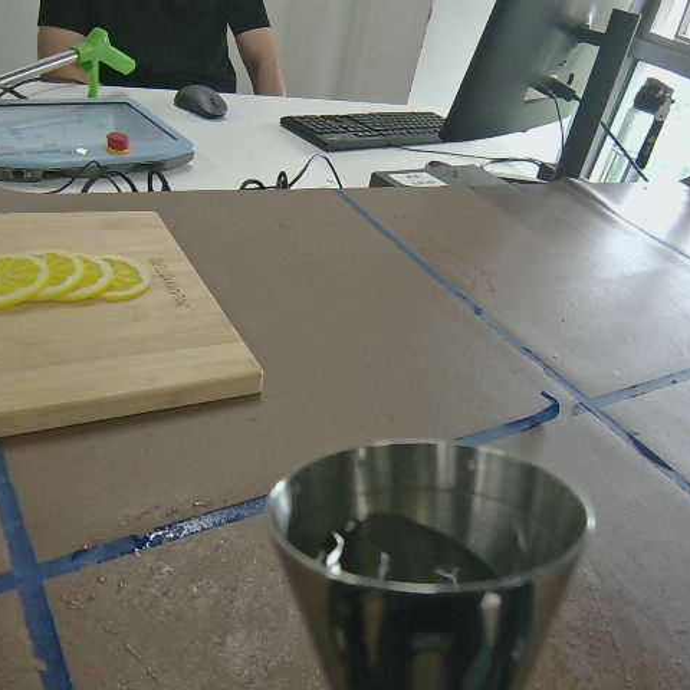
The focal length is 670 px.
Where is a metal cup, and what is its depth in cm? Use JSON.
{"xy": [431, 552], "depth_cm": 13.7}
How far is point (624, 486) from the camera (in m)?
0.443
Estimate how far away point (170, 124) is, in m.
1.131
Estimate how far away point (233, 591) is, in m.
0.314
